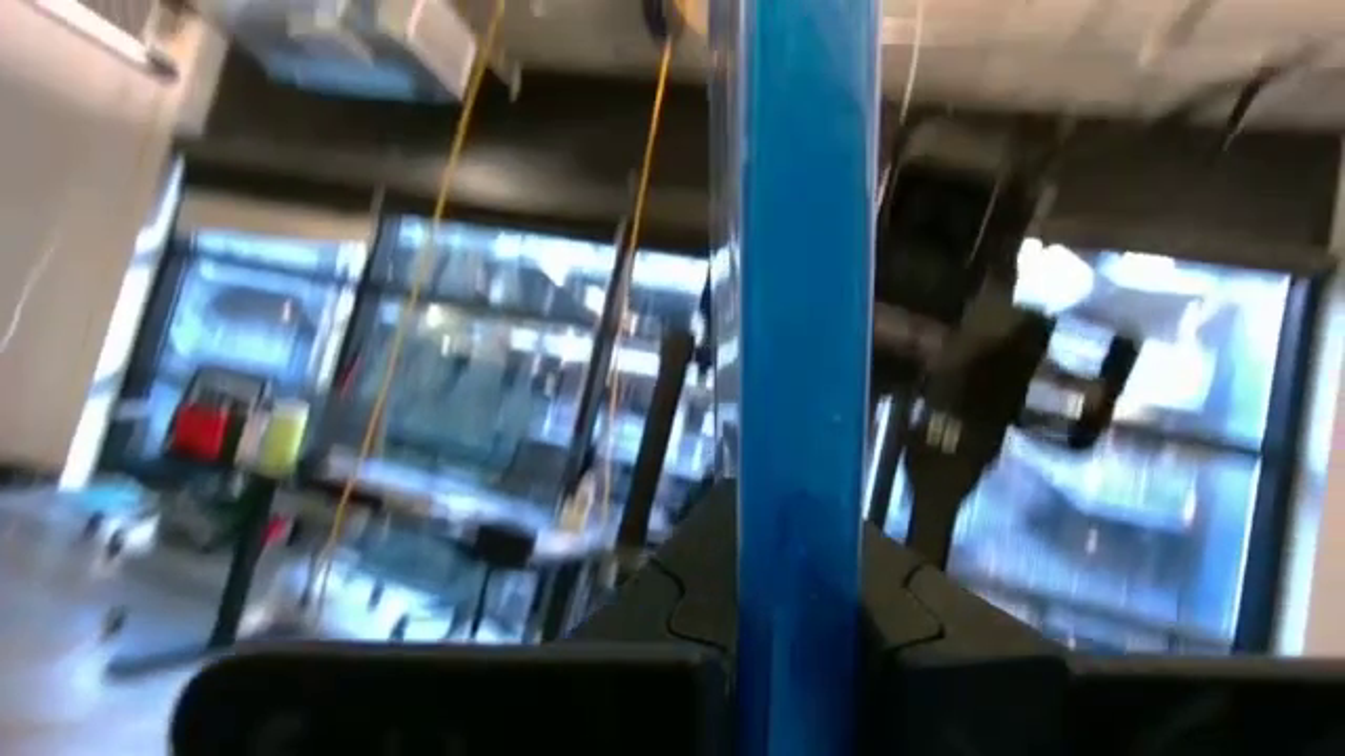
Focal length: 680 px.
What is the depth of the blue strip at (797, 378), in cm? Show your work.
Physical size ≈ 1.1 cm
Edge pixels: (742, 378), (866, 378)
Size in pixels = 866 - 742 = 124 px
Depth = focal length · physical size / size in pixels = 680 · 1.1 / 124 = 6.0 cm
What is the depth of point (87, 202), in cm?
350.4
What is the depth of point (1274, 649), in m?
2.659
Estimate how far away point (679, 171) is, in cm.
334.3
